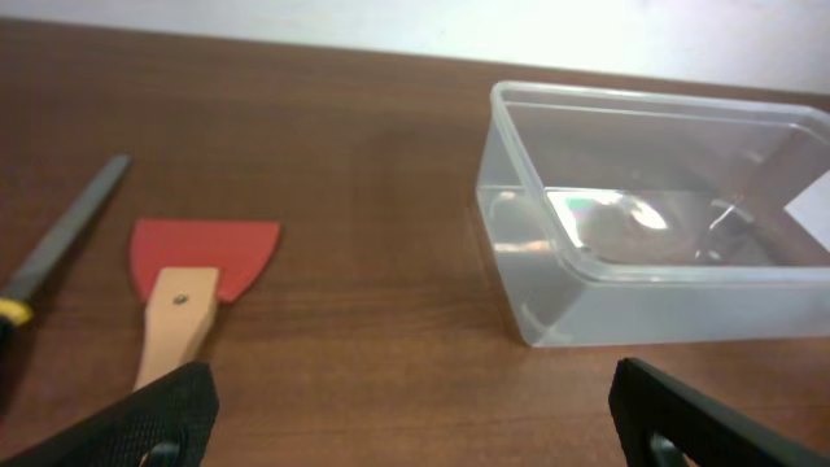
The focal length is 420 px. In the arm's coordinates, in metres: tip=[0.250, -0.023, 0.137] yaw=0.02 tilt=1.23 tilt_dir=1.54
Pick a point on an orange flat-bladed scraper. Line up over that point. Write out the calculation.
Orange flat-bladed scraper: pixel (197, 258)
Where the gripper would land: below the picture
Error right in the picture ≈ -0.127 m
Error up in the picture ≈ 0.140 m
Picture right, in the arm's axes = (cos(yaw), sin(yaw)) = (cos(0.02), sin(0.02)) = (1.000, 0.020)
Picture up, in the arm's axes = (-sin(yaw), cos(yaw)) = (-0.020, 1.000)
Move = error right · picture right + error up · picture up = -0.127 · (1.000, 0.020) + 0.140 · (-0.020, 1.000) = (-0.130, 0.137) m
Target = tip + move = (0.250, -0.023) + (-0.130, 0.137) = (0.120, 0.114) m
Length of the move = √((-0.130)² + 0.137²) = 0.189 m
Lined up to begin with (within 0.02 m)? 0.189 ≥ 0.02, so no
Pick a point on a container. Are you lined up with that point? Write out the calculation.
Container: pixel (652, 193)
Where the gripper would land: below the picture
Error right in the picture ≈ 0.255 m
Error up in the picture ≈ 0.275 m
Picture right, in the arm's axes = (cos(yaw), sin(yaw)) = (cos(0.02), sin(0.02)) = (1.000, 0.020)
Picture up, in the arm's axes = (-sin(yaw), cos(yaw)) = (-0.020, 1.000)
Move = error right · picture right + error up · picture up = 0.255 · (1.000, 0.020) + 0.275 · (-0.020, 1.000) = (0.249, 0.280) m
Target = tip + move = (0.250, -0.023) + (0.249, 0.280) = (0.499, 0.257) m
Length of the move = √(0.249² + 0.280²) = 0.375 m
Lined up (within 0.02 m)? 0.375 ≥ 0.02, so no
